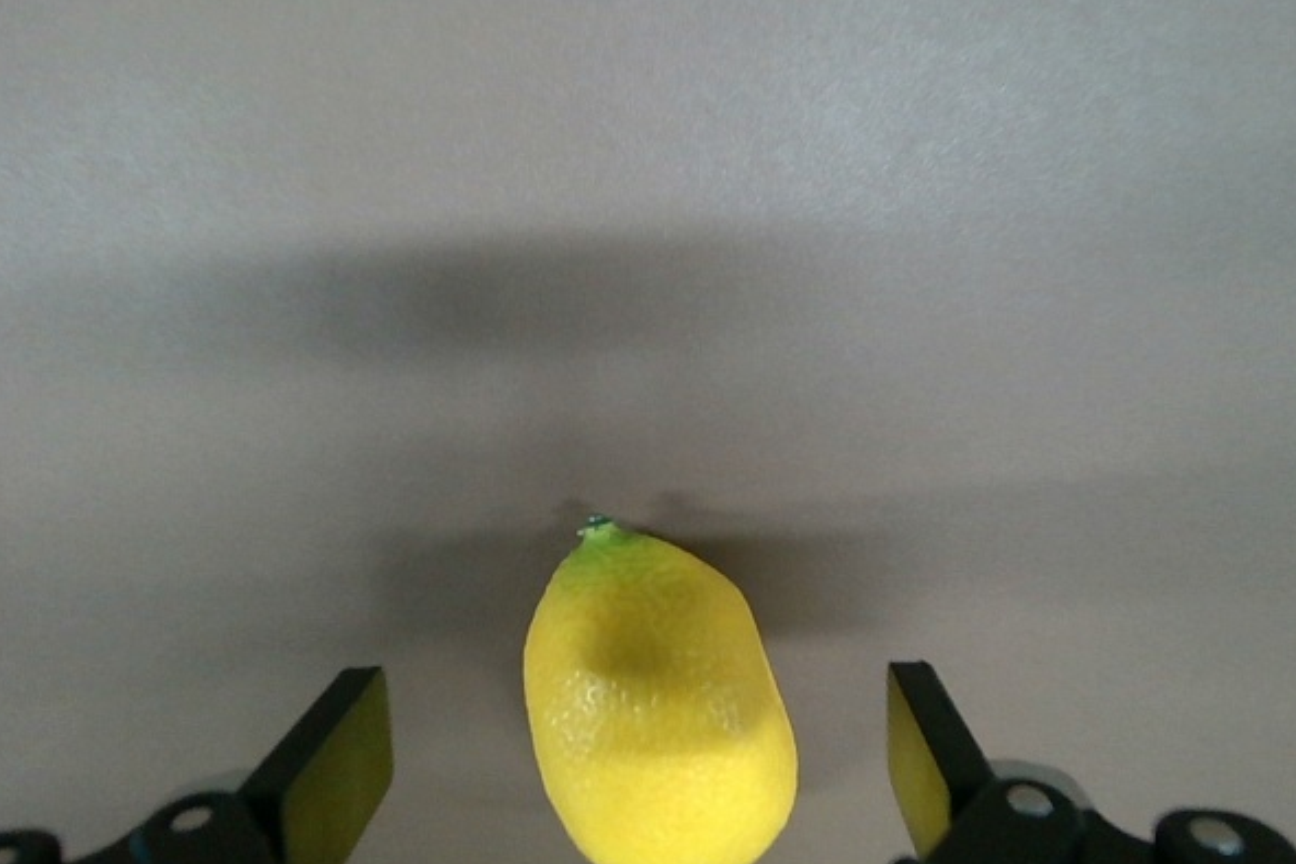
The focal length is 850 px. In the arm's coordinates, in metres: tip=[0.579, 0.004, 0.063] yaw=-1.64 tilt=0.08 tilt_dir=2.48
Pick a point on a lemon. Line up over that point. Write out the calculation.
Lemon: at (658, 720)
Where the gripper would land: (651, 609)
Error right in the image ~ 0.002 m
Error up in the image ~ -0.020 m
Image right, in the arm's axes = (cos(yaw), sin(yaw)) = (cos(-1.64), sin(-1.64)) = (-0.069, -0.998)
Image up, in the arm's axes = (-sin(yaw), cos(yaw)) = (0.998, -0.069)
Move = error right * image right + error up * image up = 0.002 * (-0.069, -0.998) + (-0.020) * (0.998, -0.069) = (-0.020, -0.001) m
Target = tip + move = (0.579, 0.004) + (-0.020, -0.001) = (0.559, 0.003) m
Distance to move = sqrt((-0.020)**2 + (-0.001)**2) = 0.02002 m
Lined up before moving (within 0.02 m)? 0.02002 >= 0.02, so no
